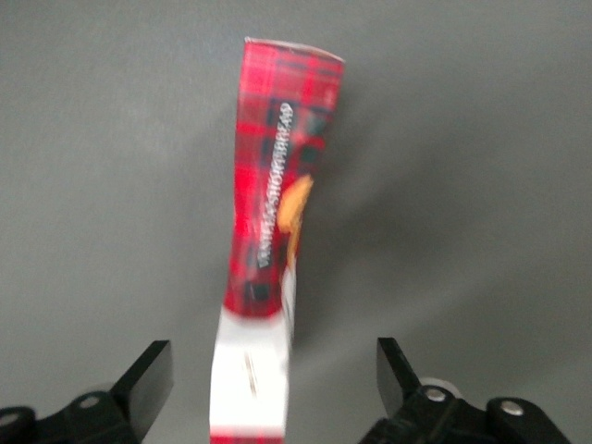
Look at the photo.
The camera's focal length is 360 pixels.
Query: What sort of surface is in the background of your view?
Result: A plain grey surface
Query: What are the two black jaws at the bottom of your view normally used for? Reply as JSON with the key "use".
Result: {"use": "gripping and holding objects"}
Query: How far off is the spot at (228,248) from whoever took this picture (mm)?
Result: 257 millimetres
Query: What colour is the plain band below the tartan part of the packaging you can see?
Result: White
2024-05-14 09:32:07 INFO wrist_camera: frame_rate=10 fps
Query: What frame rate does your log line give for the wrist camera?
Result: 10 fps
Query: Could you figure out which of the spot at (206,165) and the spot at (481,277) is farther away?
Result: the spot at (481,277)
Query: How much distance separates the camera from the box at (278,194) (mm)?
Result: 165 millimetres
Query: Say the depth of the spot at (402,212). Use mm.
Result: 258 millimetres
